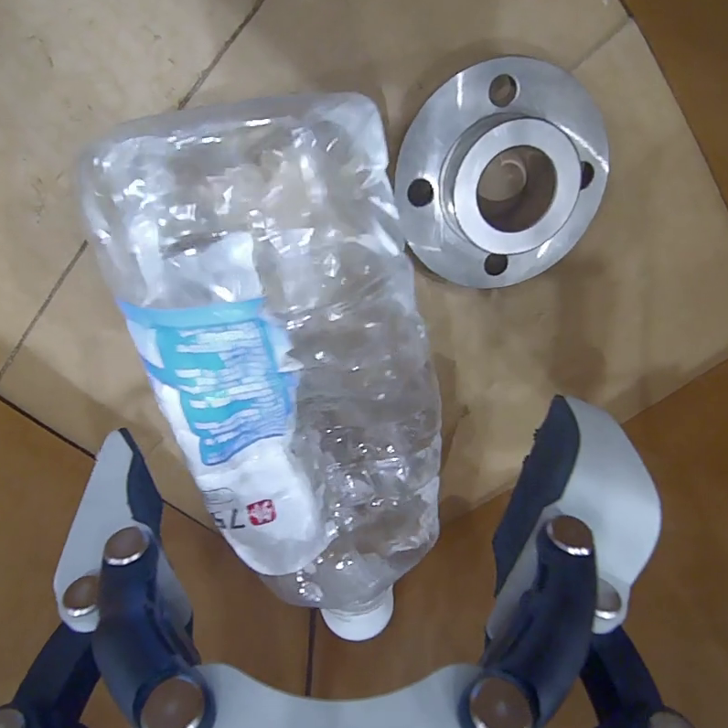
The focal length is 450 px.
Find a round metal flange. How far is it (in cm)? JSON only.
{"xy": [502, 169], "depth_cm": 12.2}
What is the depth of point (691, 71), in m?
0.099
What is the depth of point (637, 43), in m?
0.105
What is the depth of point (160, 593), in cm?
7.9
